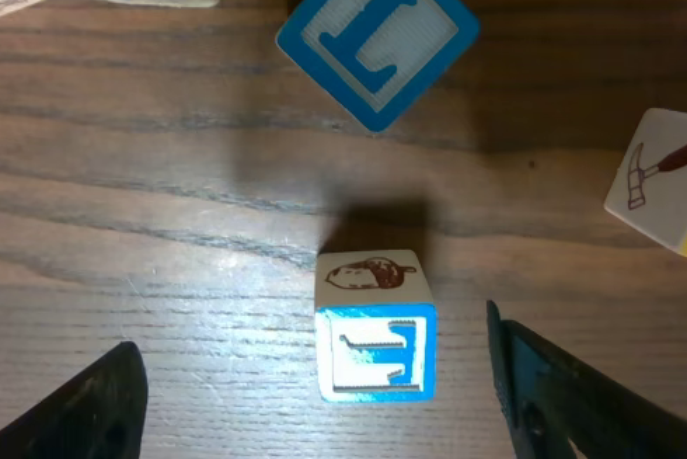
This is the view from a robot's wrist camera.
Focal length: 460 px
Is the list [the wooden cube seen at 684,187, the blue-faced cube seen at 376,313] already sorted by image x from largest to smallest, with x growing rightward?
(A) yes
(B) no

(A)

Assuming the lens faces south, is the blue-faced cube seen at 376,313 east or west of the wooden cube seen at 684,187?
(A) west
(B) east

(B)

